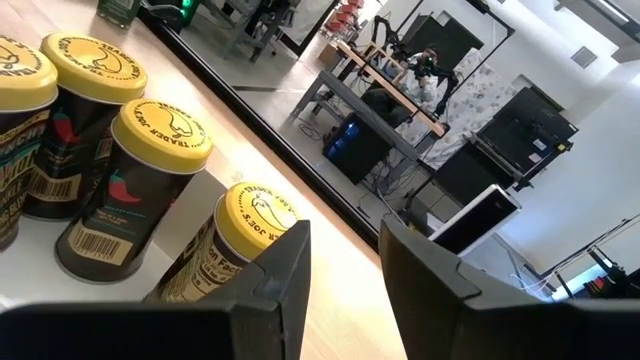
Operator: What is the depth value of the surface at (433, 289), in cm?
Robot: 6.9 centimetres
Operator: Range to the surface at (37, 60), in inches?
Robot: 5.6 inches
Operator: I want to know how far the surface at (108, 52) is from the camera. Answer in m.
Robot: 0.186 metres
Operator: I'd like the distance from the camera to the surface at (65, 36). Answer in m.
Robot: 0.170 metres
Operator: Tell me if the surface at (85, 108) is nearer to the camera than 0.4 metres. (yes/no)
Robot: yes
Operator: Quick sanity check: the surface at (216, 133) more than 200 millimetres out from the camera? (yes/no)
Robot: yes
